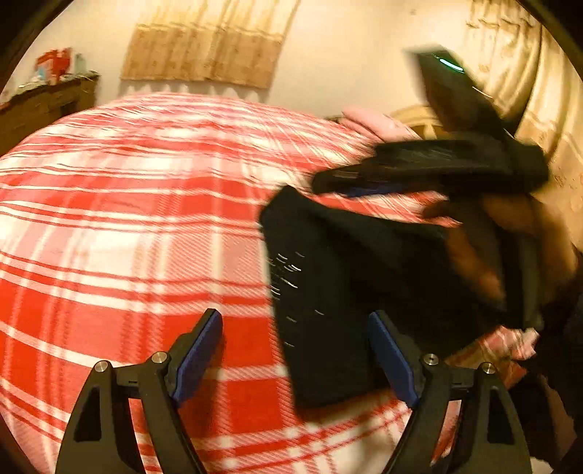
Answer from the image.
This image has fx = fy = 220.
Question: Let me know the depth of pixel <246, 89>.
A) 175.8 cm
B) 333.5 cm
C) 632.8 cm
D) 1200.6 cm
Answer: A)

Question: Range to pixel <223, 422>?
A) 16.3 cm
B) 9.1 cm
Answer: B)

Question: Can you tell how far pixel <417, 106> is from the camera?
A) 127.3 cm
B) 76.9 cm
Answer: A)

